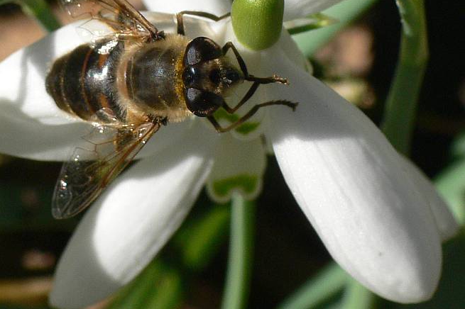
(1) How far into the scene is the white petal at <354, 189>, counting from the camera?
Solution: Roughly 8.6 cm from the viewpoint.
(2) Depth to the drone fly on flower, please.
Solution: Roughly 9.2 cm from the viewpoint.
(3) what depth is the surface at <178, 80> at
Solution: 9.0 cm, roughly.
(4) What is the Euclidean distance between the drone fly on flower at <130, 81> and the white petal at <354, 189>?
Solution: Somewhere around 1.8 cm.
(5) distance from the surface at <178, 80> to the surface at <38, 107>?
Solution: Close to 1.2 cm.
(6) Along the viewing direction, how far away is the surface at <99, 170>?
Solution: 9.3 cm.
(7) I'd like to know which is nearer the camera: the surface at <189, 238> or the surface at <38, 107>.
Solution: The surface at <38, 107> is closer.
